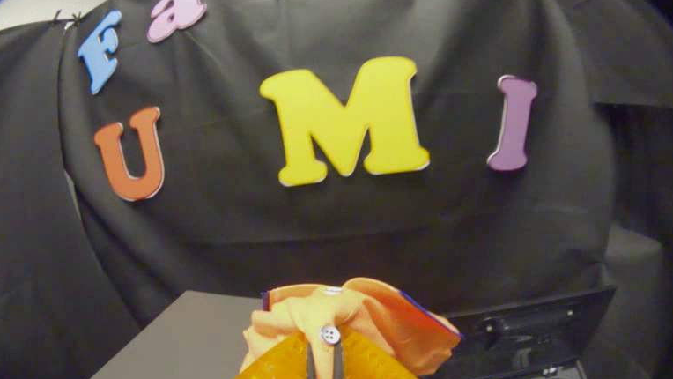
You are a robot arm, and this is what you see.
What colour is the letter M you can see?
Yellow.
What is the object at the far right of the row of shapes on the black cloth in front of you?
It is a letter I.
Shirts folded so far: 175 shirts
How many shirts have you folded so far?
I have folded 175 shirts so far.
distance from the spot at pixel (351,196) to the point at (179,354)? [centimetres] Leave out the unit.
52.9
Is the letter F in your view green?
No, the F is blue.
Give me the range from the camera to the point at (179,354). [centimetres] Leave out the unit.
24.3
